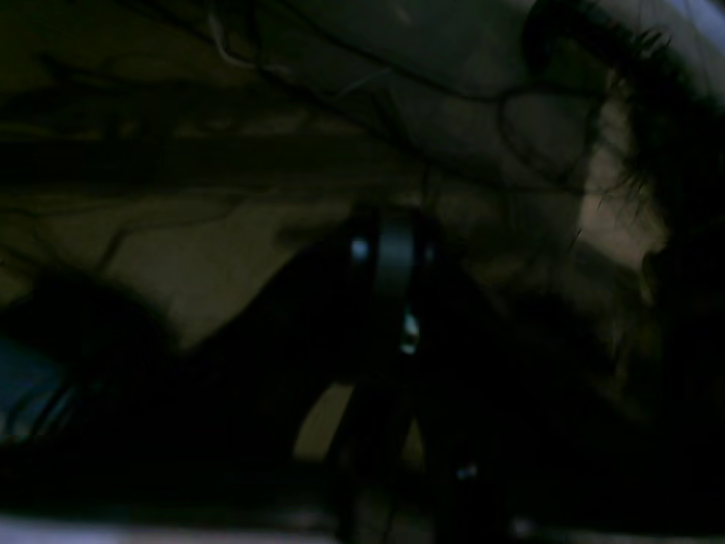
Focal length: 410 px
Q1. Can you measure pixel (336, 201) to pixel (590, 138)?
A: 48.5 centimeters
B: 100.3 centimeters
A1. B: 100.3 centimeters

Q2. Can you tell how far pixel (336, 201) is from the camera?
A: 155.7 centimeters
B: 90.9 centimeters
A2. B: 90.9 centimeters

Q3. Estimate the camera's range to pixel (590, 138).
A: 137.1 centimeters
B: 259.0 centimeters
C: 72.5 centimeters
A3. A: 137.1 centimeters

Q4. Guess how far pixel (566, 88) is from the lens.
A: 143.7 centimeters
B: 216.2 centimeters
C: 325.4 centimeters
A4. A: 143.7 centimeters

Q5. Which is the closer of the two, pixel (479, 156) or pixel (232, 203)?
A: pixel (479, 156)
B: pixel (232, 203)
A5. B: pixel (232, 203)

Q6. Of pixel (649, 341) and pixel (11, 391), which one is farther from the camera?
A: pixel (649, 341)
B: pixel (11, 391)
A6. A: pixel (649, 341)

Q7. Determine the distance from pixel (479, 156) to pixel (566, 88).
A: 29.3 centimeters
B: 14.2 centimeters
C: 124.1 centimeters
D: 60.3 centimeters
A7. D: 60.3 centimeters

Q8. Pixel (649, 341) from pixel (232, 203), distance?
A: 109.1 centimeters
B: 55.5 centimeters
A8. A: 109.1 centimeters

